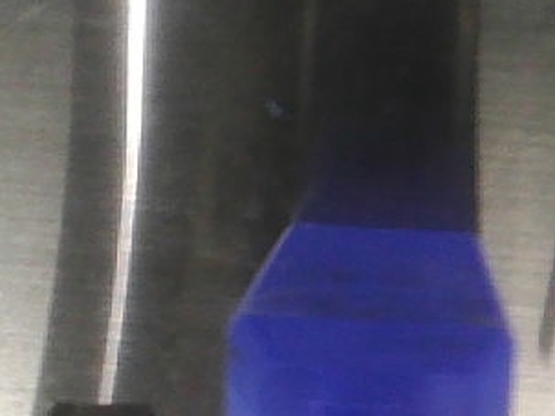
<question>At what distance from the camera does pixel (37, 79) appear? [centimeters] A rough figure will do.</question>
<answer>Roughly 21 cm from the viewpoint.</answer>
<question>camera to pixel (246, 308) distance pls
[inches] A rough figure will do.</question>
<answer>Maybe 6 in.</answer>
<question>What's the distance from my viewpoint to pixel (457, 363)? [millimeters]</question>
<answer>Roughly 134 mm.</answer>
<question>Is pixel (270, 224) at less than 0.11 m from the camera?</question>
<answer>No</answer>
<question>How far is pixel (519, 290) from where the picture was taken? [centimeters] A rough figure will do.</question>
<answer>Approximately 20 cm.</answer>
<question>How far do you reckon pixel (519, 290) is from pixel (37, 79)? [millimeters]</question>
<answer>My estimate is 115 mm.</answer>
